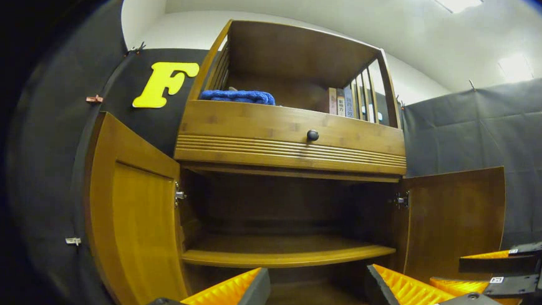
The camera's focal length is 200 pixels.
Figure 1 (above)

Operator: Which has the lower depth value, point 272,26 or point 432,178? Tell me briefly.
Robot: Pretty sure it's point 432,178.
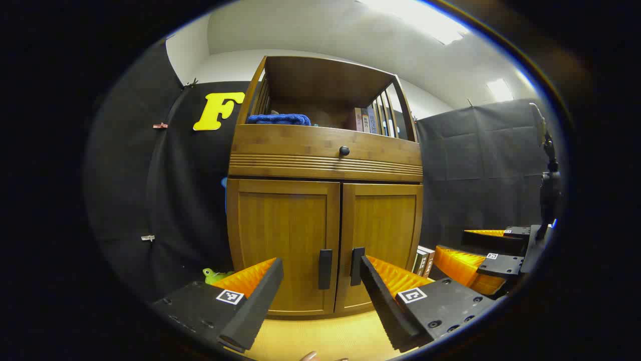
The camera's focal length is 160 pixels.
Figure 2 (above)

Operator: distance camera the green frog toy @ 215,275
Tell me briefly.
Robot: It's about 40.2 centimeters away.
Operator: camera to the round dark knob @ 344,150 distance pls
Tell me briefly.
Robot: It's roughly 39.5 centimeters from the lens.
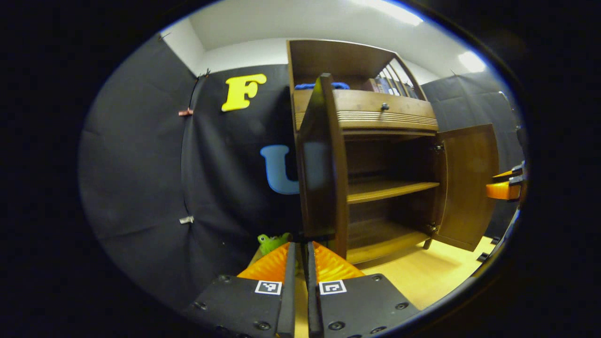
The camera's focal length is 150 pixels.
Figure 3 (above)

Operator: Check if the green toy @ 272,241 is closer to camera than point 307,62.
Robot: Yes
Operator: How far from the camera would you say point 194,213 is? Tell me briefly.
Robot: About 70.0 centimeters from the camera.
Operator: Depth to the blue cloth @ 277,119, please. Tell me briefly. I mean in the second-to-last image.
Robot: About 44.1 centimeters.
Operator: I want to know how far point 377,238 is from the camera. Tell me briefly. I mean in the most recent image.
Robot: Somewhere near 59.1 centimeters.
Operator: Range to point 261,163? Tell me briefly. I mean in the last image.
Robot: 81.9 centimeters from the camera.
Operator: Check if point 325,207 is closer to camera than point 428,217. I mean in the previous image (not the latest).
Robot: Yes
